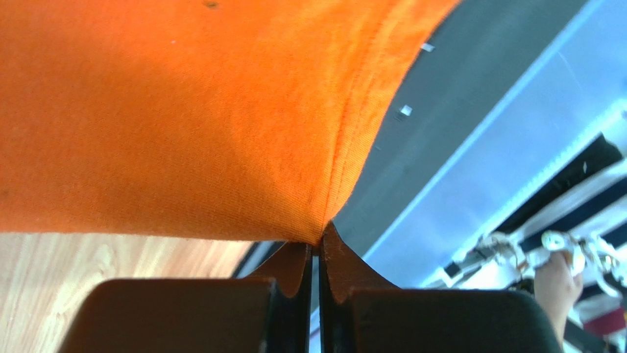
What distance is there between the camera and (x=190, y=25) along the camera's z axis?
0.291ft

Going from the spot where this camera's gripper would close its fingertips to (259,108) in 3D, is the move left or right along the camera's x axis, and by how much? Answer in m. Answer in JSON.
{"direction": "left", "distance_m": 0.019}

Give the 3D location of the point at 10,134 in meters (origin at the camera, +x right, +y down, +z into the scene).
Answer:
(-0.081, -0.012, 0.083)

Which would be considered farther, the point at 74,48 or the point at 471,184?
the point at 471,184

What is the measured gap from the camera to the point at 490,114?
24.2cm

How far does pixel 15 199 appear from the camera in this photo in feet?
0.298

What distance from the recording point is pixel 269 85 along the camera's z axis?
0.346 feet

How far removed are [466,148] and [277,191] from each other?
20.4 cm

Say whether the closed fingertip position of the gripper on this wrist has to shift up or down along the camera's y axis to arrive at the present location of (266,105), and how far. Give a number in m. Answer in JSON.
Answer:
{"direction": "up", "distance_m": 0.044}

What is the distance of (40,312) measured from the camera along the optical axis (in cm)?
14.5

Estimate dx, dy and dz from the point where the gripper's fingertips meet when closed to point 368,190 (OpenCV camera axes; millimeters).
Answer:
(36, -11, 78)

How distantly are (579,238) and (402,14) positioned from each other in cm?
89.4

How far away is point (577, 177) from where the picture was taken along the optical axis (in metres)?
0.824

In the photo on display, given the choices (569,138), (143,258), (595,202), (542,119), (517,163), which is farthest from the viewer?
(595,202)

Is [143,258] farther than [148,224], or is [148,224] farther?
[143,258]

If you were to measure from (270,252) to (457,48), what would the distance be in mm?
170

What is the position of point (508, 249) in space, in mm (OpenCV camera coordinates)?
(511, 188, 846)

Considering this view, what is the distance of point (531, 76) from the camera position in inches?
9.14

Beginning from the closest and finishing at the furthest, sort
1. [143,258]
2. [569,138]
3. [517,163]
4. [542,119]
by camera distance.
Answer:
1. [143,258]
2. [542,119]
3. [517,163]
4. [569,138]

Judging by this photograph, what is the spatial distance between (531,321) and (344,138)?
93 mm

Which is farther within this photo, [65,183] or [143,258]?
[143,258]

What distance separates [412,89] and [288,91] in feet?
0.303

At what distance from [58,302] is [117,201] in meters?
0.090

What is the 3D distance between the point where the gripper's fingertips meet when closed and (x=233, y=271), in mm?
95

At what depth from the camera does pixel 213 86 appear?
0.099m

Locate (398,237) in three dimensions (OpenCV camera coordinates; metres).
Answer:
(0.085, 0.061, 0.335)

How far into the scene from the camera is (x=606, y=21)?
23.7 cm
